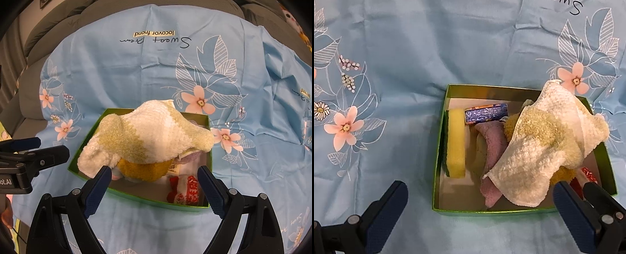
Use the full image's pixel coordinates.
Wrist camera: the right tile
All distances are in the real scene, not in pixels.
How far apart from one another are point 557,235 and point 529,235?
4.9cm

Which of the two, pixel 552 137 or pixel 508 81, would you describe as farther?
pixel 508 81

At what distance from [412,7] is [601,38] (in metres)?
0.340

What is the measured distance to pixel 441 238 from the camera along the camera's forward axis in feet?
0.703

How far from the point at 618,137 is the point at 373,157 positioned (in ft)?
1.861

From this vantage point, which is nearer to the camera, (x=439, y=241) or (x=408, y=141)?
(x=439, y=241)

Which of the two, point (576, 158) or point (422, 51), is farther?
point (422, 51)

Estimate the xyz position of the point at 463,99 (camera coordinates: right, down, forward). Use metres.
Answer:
(-0.012, -0.050, 0.314)

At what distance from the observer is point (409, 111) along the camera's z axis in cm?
33.2

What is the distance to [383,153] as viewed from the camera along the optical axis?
0.920ft

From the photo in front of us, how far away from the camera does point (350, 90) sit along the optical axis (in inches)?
12.42

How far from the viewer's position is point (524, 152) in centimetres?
15.0

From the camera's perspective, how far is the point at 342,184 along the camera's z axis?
0.780 feet

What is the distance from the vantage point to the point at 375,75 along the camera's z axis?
0.975 ft

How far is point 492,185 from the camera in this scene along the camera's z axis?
174 mm

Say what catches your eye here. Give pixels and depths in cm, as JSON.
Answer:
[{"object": "green box", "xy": [436, 174], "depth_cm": 20.5}, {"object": "blue flowered cloth", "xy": [425, 32], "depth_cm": 24.7}, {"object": "white-and-yellow towel", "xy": [547, 146], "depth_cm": 14.6}, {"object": "yellow sponge", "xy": [455, 143], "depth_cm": 23.1}, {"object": "blue wrapped bar", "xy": [486, 113], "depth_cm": 27.6}, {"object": "pink cloth", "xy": [492, 146], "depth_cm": 19.0}]

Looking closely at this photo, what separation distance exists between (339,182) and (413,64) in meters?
0.255

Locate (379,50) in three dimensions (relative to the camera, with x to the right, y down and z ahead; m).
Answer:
(-0.163, -0.137, 0.258)
